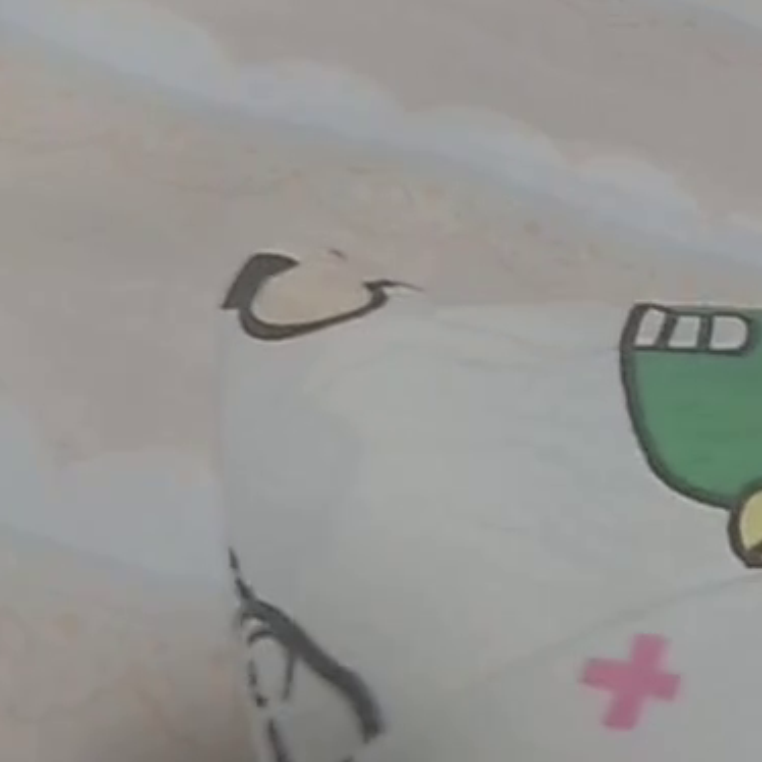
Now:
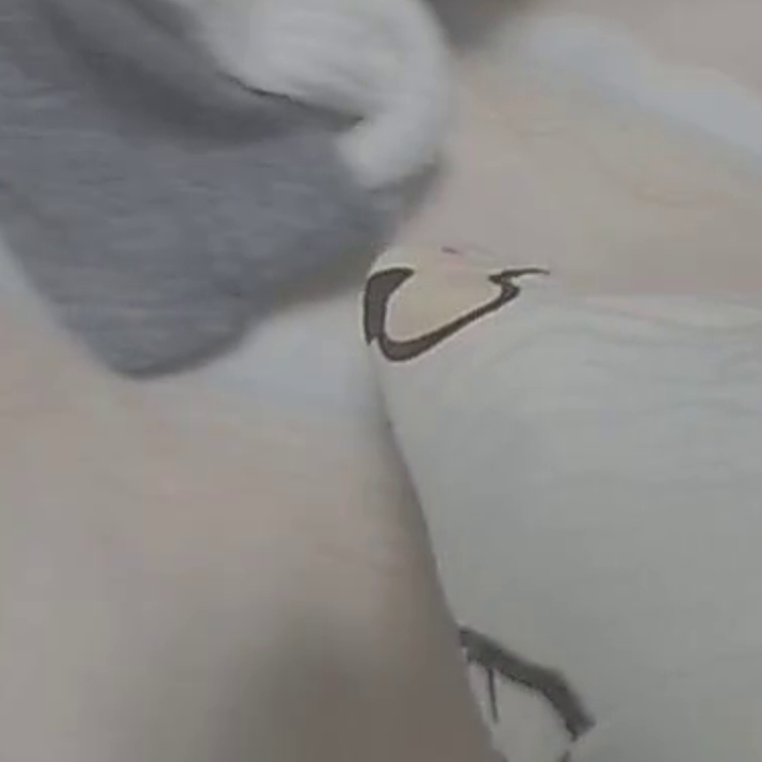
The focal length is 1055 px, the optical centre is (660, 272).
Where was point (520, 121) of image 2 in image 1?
out of view
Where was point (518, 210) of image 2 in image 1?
out of view
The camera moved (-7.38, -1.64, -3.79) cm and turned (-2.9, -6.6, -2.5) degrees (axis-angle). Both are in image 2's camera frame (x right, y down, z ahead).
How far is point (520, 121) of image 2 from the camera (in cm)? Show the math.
Match in image 1: out of view, so can't triangulate
Depth ≈ 17.6 cm
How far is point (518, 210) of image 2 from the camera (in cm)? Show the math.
Match in image 1: out of view, so can't triangulate
Depth ≈ 16.6 cm
